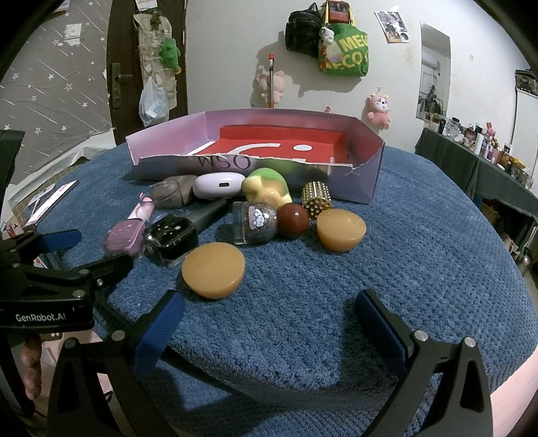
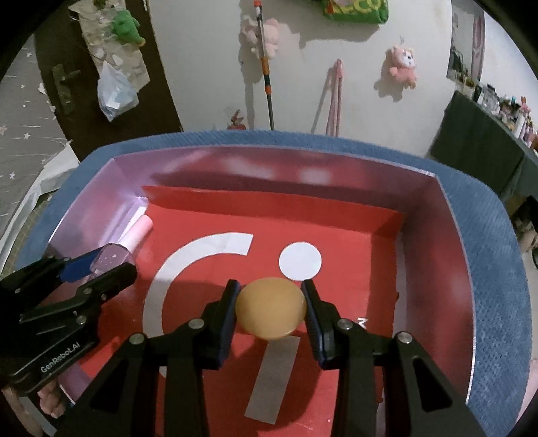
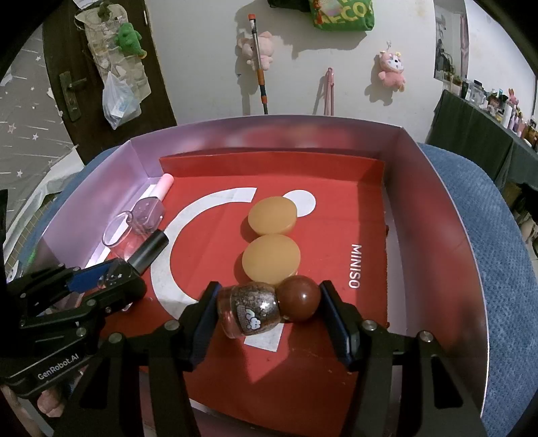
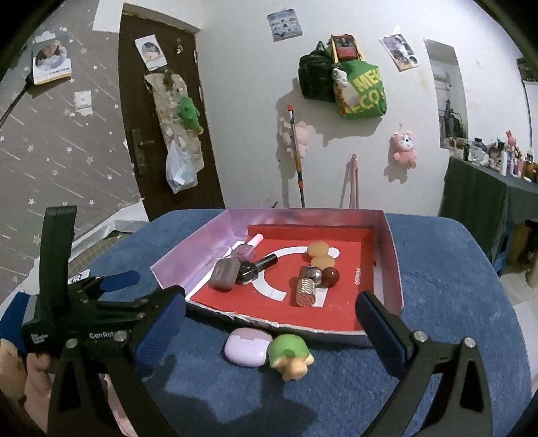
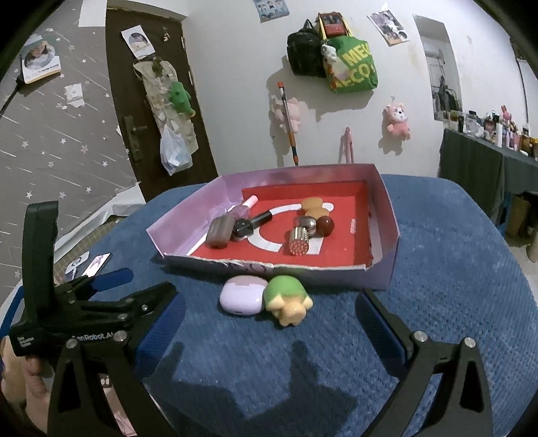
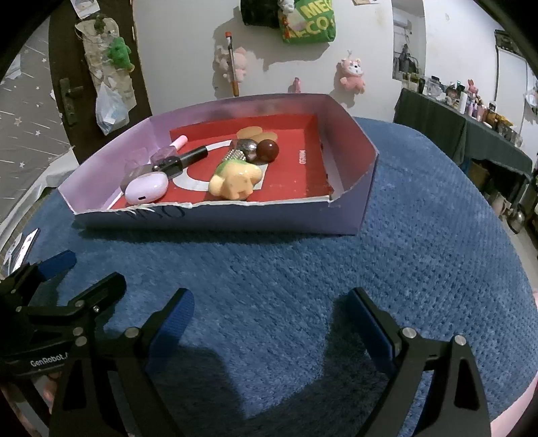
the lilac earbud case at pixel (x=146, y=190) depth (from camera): 18 cm
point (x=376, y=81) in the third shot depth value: 85 cm
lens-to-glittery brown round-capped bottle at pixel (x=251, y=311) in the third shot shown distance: 10 cm
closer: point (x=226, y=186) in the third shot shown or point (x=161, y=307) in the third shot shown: point (x=161, y=307) in the third shot shown
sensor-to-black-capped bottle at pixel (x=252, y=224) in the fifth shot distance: 33 cm
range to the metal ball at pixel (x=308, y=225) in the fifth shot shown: 28 cm
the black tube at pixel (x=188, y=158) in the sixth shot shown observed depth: 25 cm
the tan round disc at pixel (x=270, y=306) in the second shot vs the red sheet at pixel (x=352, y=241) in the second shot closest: the tan round disc
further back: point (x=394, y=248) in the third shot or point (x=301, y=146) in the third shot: point (x=301, y=146) in the third shot
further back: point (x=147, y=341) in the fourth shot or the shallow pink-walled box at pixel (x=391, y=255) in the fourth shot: the shallow pink-walled box at pixel (x=391, y=255) in the fourth shot
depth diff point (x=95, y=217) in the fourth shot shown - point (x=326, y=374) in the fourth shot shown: 45 cm
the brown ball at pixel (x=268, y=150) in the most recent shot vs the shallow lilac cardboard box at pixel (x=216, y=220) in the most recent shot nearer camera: the shallow lilac cardboard box
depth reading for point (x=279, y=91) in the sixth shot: 112 cm
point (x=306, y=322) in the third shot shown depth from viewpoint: 12 cm
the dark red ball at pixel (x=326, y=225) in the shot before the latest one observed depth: 27 cm
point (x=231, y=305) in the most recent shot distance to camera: 12 cm
